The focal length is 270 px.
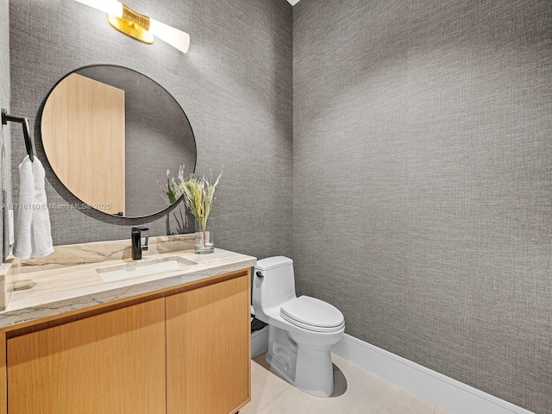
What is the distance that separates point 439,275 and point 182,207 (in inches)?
61.7

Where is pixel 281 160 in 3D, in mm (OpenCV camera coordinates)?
(46, -382, 2207)

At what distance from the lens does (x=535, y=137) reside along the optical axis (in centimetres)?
126

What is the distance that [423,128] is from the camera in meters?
1.59

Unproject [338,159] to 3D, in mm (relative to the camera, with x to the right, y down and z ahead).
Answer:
(466, -350, 1984)

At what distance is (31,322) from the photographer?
2.42 feet

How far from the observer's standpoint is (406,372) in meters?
1.66

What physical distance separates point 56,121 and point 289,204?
1585 millimetres

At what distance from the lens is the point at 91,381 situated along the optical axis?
866 mm

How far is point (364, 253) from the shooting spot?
6.05 feet

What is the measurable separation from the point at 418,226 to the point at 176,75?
1.71m

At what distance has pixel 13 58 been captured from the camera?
1092 mm

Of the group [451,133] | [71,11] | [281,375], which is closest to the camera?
[71,11]

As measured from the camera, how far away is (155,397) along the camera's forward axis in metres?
1.01

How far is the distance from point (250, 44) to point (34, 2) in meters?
1.23

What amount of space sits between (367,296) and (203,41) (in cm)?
200

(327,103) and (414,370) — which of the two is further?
(327,103)

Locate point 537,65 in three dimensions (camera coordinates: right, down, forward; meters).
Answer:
(1.24, -0.67, 1.26)

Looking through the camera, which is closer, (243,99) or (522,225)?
(522,225)

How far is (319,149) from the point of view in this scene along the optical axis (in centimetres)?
211

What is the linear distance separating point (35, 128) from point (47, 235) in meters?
0.52

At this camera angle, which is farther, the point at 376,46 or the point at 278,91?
the point at 278,91

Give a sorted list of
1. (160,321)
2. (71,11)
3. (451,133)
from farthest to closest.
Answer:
(451,133)
(71,11)
(160,321)
